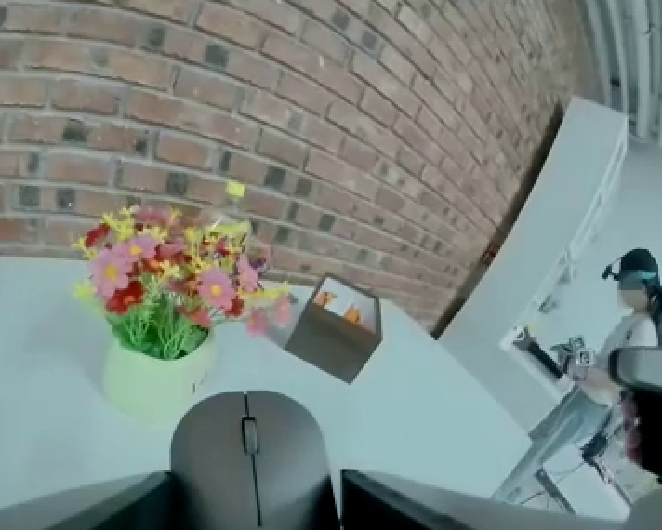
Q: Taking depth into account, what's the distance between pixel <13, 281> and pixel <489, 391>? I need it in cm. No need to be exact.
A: My estimate is 165 cm.
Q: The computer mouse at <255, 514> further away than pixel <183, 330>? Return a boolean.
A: False
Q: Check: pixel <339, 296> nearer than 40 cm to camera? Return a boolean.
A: False
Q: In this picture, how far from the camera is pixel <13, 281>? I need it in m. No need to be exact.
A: The camera is 0.27 m from pixel <13, 281>.
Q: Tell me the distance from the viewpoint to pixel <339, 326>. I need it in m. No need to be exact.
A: 0.42 m.
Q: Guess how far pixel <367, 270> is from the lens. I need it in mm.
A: Depth: 928 mm.
